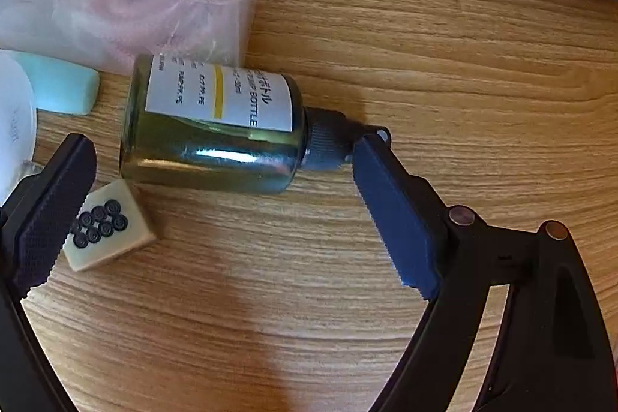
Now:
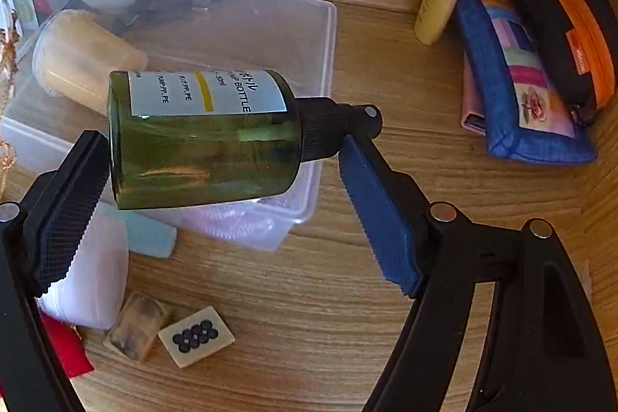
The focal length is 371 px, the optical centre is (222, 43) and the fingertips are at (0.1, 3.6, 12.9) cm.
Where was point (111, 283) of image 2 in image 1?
[6, 145]
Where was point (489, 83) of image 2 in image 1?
out of view
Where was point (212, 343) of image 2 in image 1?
[119, 237]
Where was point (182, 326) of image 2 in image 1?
[83, 209]
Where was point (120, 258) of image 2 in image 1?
[20, 111]
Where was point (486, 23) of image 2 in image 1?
out of view
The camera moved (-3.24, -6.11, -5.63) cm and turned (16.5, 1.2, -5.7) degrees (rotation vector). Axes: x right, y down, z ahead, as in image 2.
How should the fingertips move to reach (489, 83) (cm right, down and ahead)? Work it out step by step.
Same point in image 1: out of view, so can't triangulate
Depth ~ 22.4 cm
Right of the camera ~ 20.0 cm
Down from the camera ~ 3.0 cm
Offset = (right, down, depth) - fingertips = (20.0, 3.0, 22.4) - (0.1, 3.6, 12.9) = (19.9, -0.6, 9.5) cm
Between the fingers? no
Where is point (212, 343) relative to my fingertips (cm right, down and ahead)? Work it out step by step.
Same point in image 1: (119, 237)
Lens distortion: large, but it has little effect on this depth
Without the rotation = (119, 237) rotated by (-16.5, -1.2, 5.7) degrees = (56, 389)
Disparity in x = 56 - 212 = -156 px
Pixels from centre = 56 - 222 = -166 px
Depth = (focal length * move right - pixels from centre * move ahead) / disparity = (371 * (-3.24) - (-166) * (-5.63)) / (-156) = (-1202.04 - 934.58) / (-156) = -2136.62 / (-156) = 13.7 cm
Right of the camera ~ -0.5 cm
Down from the camera ~ 14.7 cm
Offset = (right, down, depth) - fingertips = (-0.5, 14.7, 13.7) - (0.1, 3.6, 12.9) = (-0.6, 11.1, 0.8) cm
Between the fingers? no
